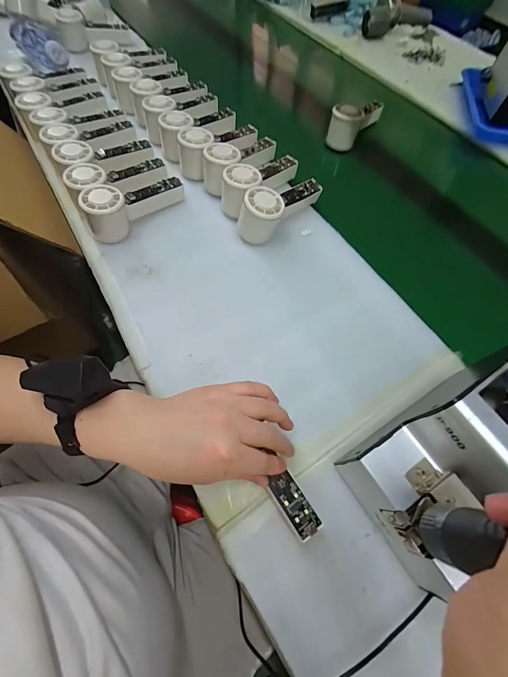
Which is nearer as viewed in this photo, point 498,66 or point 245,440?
point 245,440

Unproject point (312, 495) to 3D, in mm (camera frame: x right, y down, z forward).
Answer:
(60, 159, 319)

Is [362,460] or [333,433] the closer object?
[362,460]

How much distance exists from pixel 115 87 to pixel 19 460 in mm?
708

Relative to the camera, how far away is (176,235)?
478 millimetres

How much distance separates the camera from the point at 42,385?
0.257 meters

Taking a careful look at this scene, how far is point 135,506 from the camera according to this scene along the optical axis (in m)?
0.448

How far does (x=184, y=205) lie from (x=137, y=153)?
11.5 cm

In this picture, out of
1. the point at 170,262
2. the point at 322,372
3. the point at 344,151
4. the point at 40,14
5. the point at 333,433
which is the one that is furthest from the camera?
the point at 40,14

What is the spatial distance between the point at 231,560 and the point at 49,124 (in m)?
0.669

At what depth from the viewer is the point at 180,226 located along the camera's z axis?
48.7 cm

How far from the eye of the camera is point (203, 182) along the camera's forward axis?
53.0 cm

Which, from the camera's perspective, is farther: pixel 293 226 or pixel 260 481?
pixel 293 226

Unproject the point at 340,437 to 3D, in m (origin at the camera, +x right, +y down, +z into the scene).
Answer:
(0.094, 0.107, 0.343)

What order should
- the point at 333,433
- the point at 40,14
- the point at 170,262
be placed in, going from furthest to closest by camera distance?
the point at 40,14, the point at 170,262, the point at 333,433

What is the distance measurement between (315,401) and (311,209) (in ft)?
1.037

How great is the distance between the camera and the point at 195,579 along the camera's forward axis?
0.406 meters

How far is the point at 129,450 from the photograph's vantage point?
0.247m

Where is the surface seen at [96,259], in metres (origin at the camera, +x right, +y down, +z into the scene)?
(-0.231, -0.115, 0.463)

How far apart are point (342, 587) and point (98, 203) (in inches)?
20.16

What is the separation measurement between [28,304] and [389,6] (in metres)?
1.091

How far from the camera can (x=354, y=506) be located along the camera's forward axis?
314 mm

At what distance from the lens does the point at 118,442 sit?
249 millimetres
